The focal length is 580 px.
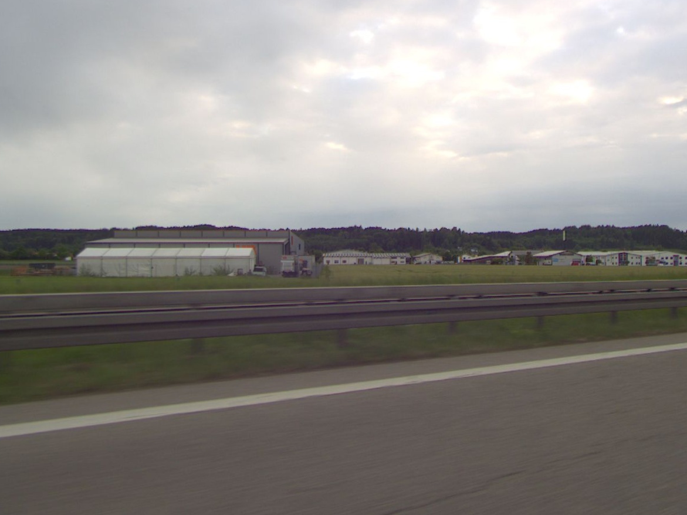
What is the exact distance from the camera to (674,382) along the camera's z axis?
21.4ft

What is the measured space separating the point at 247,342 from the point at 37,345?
2.79 metres

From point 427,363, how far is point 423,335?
1215 mm

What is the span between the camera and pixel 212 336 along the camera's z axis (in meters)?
6.71

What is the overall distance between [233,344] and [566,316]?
6913mm

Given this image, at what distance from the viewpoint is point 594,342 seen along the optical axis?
9258mm

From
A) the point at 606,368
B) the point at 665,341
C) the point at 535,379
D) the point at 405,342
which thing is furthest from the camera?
the point at 665,341

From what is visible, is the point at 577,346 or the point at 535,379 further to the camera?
the point at 577,346

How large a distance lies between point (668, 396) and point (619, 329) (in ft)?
13.9

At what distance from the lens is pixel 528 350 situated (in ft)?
27.5

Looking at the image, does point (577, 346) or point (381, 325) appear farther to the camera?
point (577, 346)

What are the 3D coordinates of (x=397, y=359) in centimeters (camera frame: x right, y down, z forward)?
(70, 126, 750)

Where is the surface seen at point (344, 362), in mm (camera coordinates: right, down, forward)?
(19, 1257, 7245)

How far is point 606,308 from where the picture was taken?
10.4m

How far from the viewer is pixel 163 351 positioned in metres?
7.22

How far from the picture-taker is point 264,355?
7182 millimetres

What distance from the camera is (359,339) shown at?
839 centimetres

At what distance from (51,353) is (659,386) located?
7.16m

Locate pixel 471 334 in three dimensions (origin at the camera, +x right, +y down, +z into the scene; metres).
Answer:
(1.99, 1.14, 8.92)

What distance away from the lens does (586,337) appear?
31.0 feet

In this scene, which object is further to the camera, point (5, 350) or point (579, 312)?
point (579, 312)

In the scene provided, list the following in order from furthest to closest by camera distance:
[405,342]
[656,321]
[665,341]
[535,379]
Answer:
1. [656,321]
2. [665,341]
3. [405,342]
4. [535,379]

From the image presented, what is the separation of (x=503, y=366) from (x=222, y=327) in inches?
137
